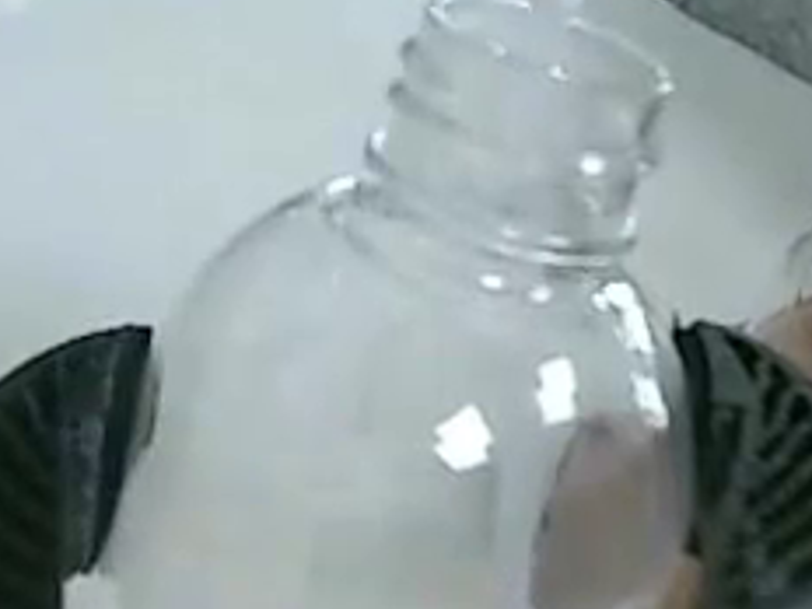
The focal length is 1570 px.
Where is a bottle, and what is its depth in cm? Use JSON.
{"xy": [390, 334], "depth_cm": 11.3}
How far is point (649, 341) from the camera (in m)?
0.121
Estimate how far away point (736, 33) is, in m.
0.617
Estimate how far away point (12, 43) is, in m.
0.443
